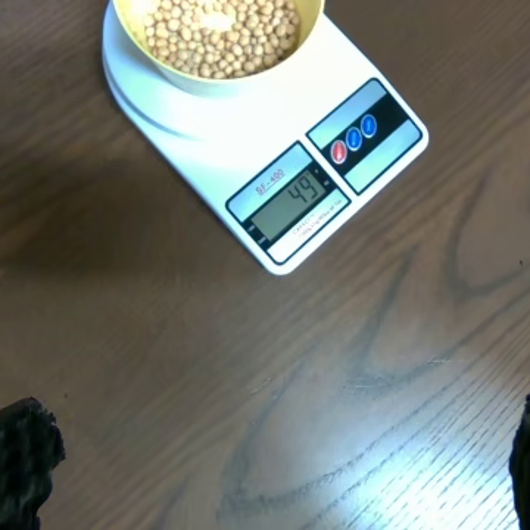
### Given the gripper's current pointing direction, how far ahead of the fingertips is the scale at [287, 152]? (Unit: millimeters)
251mm forward.

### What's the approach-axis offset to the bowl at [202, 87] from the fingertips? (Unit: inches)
Around 8.7in forward.

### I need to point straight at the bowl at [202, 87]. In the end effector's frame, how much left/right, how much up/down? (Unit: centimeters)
The alignment correction needed for the bowl at [202, 87] in the tool frame is 5.0cm left and 4.3cm up.

